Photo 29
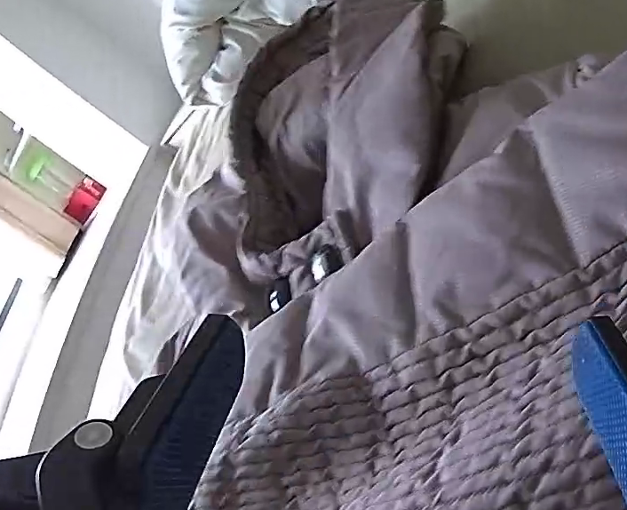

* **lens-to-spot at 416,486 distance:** 176 millimetres
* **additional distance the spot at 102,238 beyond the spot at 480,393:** 1516 millimetres
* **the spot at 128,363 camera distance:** 604 millimetres
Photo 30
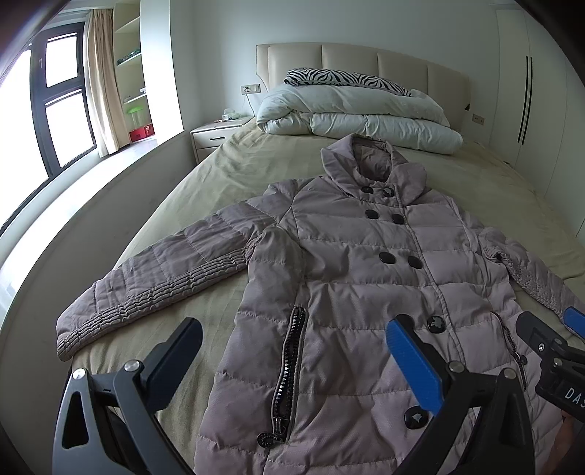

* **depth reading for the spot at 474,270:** 213 millimetres
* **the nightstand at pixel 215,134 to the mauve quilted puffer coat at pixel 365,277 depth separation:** 1249 millimetres
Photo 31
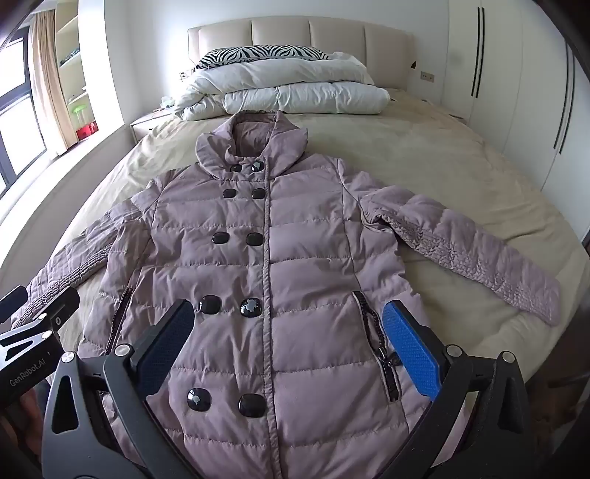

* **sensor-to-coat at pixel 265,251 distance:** 230 millimetres
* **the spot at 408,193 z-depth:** 273 millimetres
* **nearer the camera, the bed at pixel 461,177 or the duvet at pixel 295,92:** The bed
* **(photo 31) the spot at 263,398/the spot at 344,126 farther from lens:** The spot at 344,126
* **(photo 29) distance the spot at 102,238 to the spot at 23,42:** 786 millimetres
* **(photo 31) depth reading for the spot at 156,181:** 347 millimetres
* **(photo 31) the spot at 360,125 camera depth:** 524 millimetres
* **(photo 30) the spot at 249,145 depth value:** 791 millimetres
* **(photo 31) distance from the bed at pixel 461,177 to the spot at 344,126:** 311 millimetres
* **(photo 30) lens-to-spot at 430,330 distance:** 173 millimetres
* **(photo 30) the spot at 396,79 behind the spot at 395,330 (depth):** 1083 millimetres
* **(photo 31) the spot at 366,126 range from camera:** 521 millimetres
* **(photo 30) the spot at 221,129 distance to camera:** 1446 millimetres
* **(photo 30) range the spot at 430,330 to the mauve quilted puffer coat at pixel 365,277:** 88 millimetres
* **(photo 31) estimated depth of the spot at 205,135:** 370 millimetres
